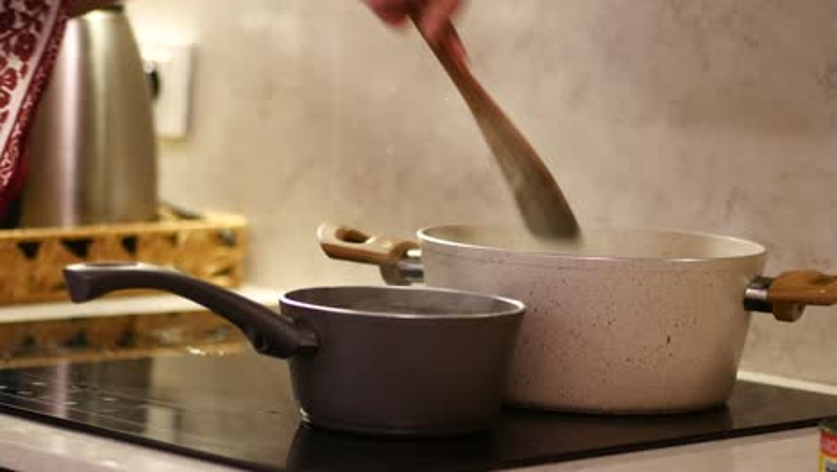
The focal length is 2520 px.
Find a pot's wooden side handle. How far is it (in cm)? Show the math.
Pixel: (362, 245)
Opposite edges: (317, 236), (417, 247)
Span in the image = sqrt((417 - 317)**2 + (247 - 236)**2) = 101 px
True span ~ 7.3 cm
Distance = focal length * true span / span in the image = 2520 * 7.3 / 101 = 182.1 cm
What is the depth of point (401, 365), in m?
1.545
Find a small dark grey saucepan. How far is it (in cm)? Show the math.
Pixel: (358, 345)
Opposite edges: (65, 278), (501, 381)
Span in the image = sqrt((501 - 65)**2 + (381 - 278)**2) = 448 px
True span ~ 27.7 cm
Distance = focal length * true span / span in the image = 2520 * 27.7 / 448 = 155.8 cm
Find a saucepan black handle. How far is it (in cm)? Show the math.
Pixel: (199, 292)
Opposite edges: (65, 267), (315, 340)
Span in the image = sqrt((315 - 65)**2 + (340 - 267)**2) = 260 px
True span ~ 16.1 cm
Distance = focal length * true span / span in the image = 2520 * 16.1 / 260 = 156.0 cm
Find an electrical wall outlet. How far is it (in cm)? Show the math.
Pixel: (170, 86)
Opposite edges: (165, 45), (176, 138)
Span in the image = sqrt((176 - 165)**2 + (138 - 45)**2) = 94 px
True span ~ 9.1 cm
Distance = focal length * true span / span in the image = 2520 * 9.1 / 94 = 244.0 cm
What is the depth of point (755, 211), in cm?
186.0
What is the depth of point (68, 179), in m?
2.261
